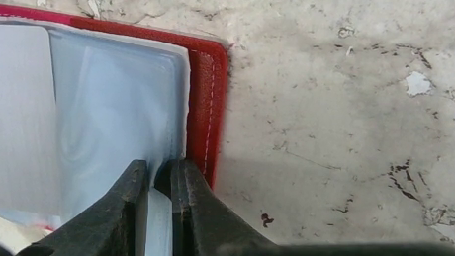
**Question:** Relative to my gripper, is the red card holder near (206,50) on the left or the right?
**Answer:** I'd say right.

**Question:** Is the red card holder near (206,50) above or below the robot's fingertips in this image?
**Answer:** The red card holder near (206,50) appears above the robot's fingertips in the image.

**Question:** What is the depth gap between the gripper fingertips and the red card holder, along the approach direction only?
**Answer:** Still 1.8 centimeters.

